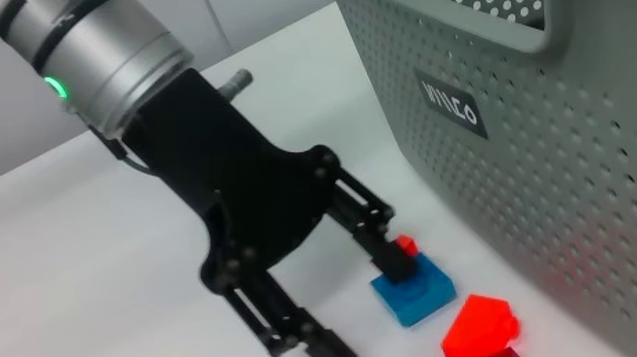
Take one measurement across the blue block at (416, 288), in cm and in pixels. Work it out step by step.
Actual size ~ 3.0 cm
Edge pixels: (387, 306), (443, 272)
Apparent size = sqrt((443 - 387)**2 + (306 - 272)**2) = 66 px
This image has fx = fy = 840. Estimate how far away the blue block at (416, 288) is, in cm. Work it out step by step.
Depth = focal length * actual size / apparent size = 840 * 3.0 / 66 = 38.2 cm
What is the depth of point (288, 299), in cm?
36.3
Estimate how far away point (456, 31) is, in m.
0.284
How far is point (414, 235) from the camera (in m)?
0.440
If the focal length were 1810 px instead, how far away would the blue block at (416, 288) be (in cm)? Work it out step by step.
Depth = focal length * actual size / apparent size = 1810 * 3.0 / 66 = 82.3 cm
